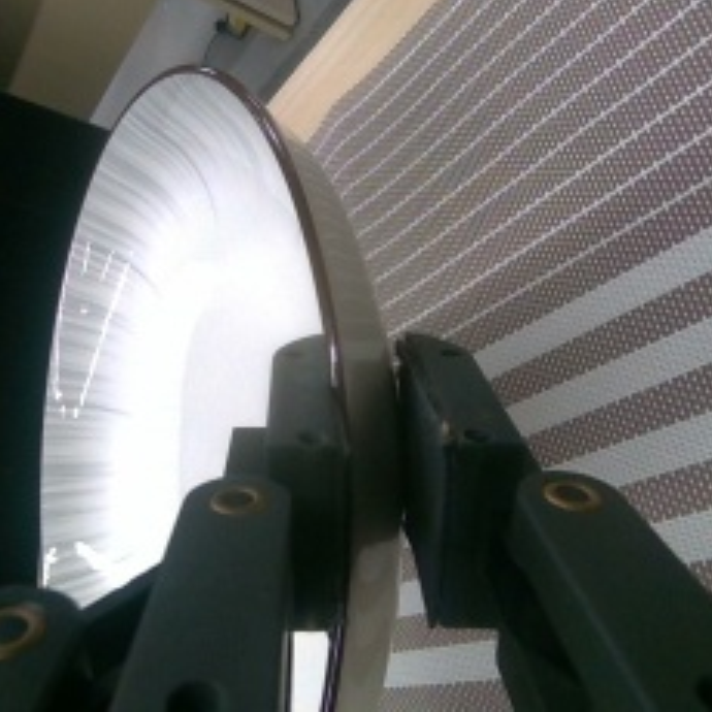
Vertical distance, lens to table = 18.6 cm
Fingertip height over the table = 11.3 cm
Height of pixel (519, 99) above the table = 0.0 cm
